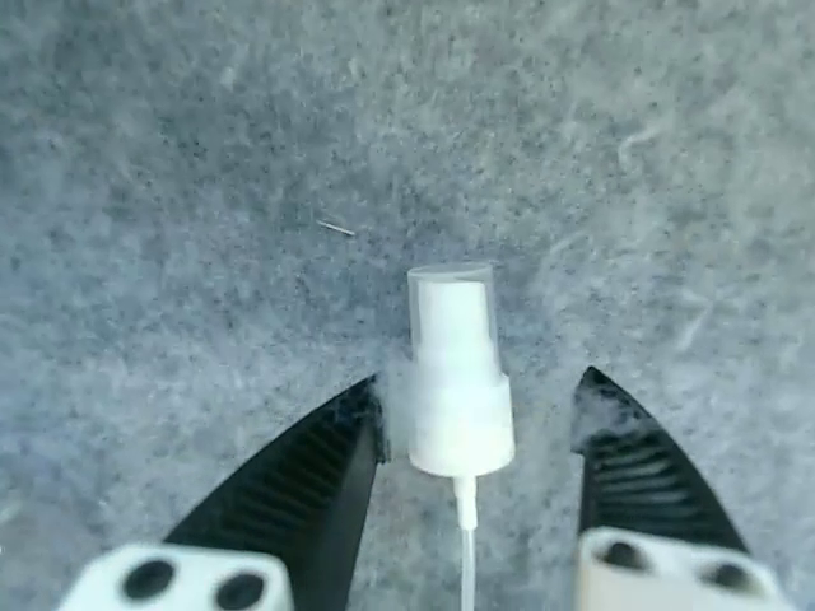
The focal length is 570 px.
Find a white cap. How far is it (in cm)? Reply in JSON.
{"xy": [462, 438], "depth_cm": 11.1}
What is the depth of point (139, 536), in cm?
13.9
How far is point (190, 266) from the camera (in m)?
0.122
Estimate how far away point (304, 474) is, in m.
0.098
